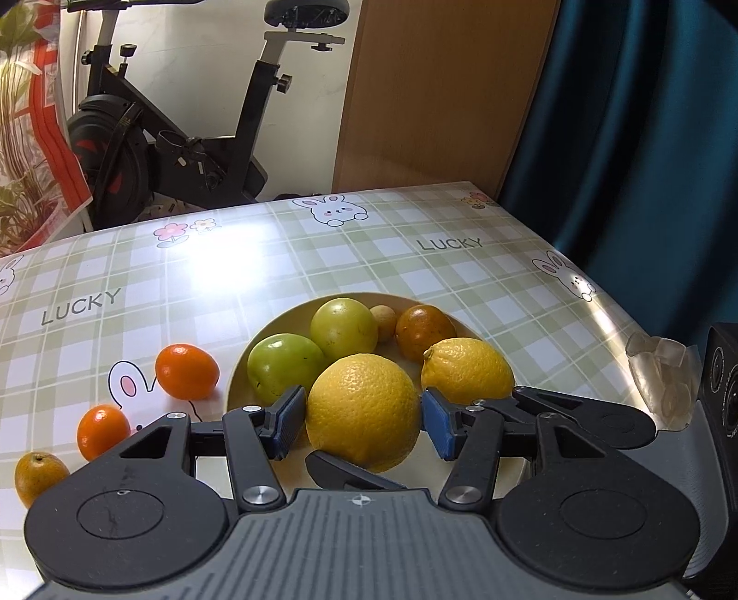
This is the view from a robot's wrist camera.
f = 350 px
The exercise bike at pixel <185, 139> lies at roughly 0.722 m from the camera.
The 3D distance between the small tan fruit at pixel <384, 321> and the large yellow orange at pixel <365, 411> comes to 0.125 m.
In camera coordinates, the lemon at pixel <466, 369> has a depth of 0.202 m.
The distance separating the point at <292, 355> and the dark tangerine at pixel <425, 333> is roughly 0.093 m.
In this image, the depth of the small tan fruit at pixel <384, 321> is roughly 0.251 m.
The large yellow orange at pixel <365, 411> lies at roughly 0.131 m from the camera.
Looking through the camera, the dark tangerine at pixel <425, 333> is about 0.235 m away.
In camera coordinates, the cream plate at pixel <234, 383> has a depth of 0.199 m.
